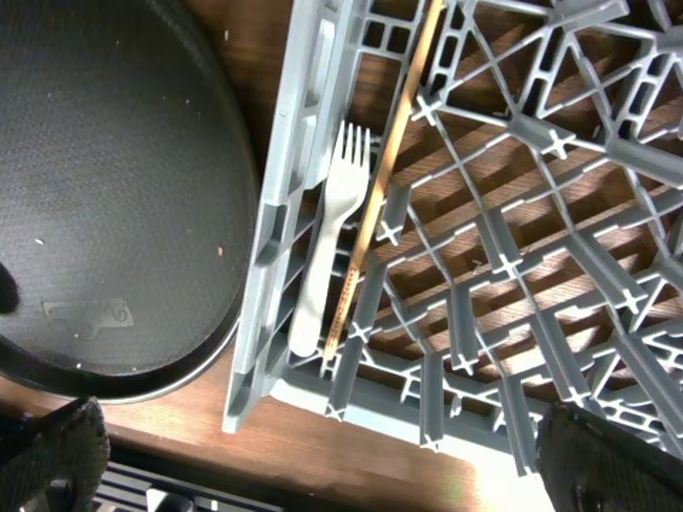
**Camera distance of the point at (437, 366)? Measure in meters.**
0.303 m, roughly.

**Camera distance of the point at (426, 339)? Measure in meters.**
0.325 m, roughly.

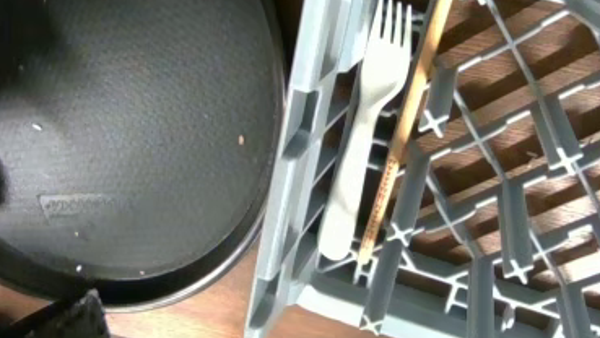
**Camera distance of the point at (556, 234)? Measure in meters.**
0.301 m, roughly.

**Camera distance of the point at (156, 5)? Measure in meters.**
0.322 m, roughly.

